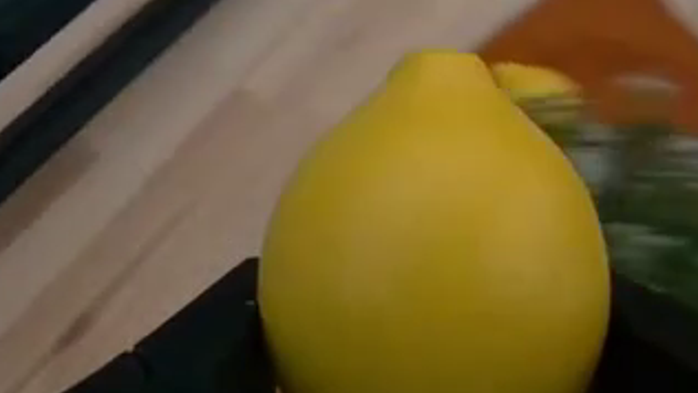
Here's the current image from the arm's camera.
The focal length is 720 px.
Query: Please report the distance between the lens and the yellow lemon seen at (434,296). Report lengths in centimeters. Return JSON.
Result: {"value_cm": 7.9}
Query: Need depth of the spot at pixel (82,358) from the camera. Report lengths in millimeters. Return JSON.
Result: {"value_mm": 331}
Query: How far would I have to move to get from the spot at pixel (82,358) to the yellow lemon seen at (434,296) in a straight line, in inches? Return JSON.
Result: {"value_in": 11.5}
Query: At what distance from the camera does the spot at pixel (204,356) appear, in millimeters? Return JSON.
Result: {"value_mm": 73}
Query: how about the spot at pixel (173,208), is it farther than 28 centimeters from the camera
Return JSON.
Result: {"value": true}
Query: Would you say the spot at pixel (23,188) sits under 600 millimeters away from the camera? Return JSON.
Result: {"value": true}
